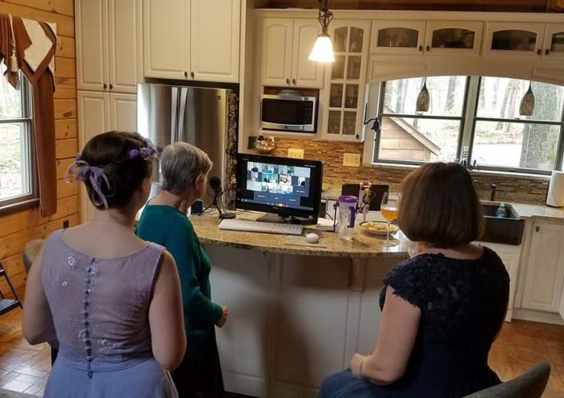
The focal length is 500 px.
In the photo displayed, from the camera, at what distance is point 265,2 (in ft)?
14.3

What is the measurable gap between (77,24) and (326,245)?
3237 millimetres

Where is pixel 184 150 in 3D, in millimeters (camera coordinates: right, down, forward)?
(-345, -173, 1776)

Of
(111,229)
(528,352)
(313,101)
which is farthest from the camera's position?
(313,101)

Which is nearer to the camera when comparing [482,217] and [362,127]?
[482,217]

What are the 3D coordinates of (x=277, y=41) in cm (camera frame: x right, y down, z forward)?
(-4, -130, 413)

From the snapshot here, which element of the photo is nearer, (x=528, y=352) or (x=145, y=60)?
(x=528, y=352)

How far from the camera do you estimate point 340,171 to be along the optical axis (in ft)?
14.8

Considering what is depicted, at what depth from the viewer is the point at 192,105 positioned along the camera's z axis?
391 cm

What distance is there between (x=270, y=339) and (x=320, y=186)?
0.83 m

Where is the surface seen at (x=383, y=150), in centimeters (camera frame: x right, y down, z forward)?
(92, -44, 455)

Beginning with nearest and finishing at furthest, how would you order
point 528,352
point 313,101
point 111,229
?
point 111,229, point 528,352, point 313,101

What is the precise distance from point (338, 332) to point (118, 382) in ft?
4.60

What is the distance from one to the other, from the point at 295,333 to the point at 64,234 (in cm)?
152

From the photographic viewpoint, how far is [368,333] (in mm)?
2441

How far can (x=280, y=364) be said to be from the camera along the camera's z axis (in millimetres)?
2590

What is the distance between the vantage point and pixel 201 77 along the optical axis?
412 centimetres

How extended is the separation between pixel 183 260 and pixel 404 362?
0.80m

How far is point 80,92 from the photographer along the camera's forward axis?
4.34m

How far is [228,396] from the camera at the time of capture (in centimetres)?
265

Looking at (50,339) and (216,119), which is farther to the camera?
(216,119)

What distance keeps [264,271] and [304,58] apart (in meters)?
2.21

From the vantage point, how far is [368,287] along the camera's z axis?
7.93 ft
